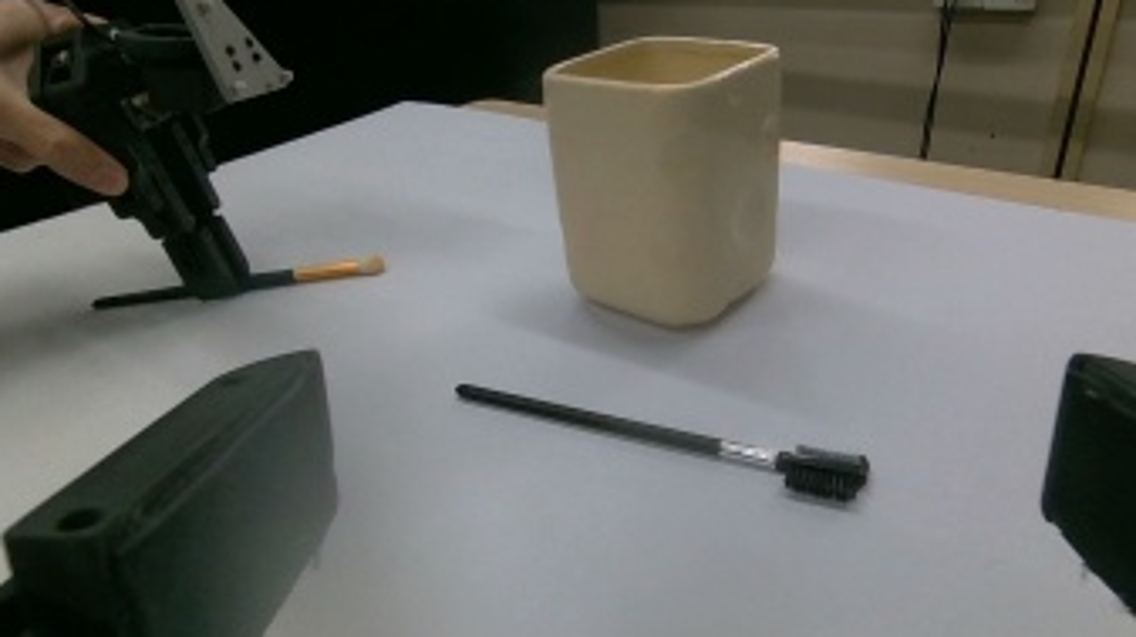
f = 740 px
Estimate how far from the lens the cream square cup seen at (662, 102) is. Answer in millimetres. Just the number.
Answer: 271
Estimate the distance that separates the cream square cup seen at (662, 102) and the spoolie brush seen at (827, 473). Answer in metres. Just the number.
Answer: 0.144
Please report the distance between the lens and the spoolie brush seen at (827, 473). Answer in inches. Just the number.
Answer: 9.5
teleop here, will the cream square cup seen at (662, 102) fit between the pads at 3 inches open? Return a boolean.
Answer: False
